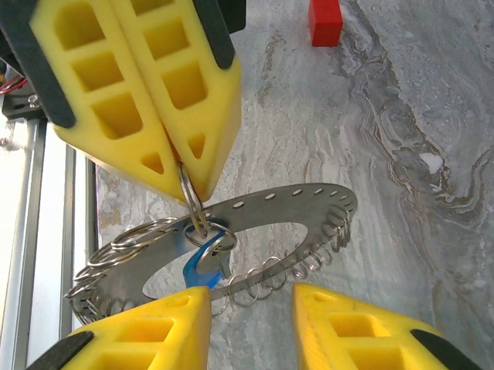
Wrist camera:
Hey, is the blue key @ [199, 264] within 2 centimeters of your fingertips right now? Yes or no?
no

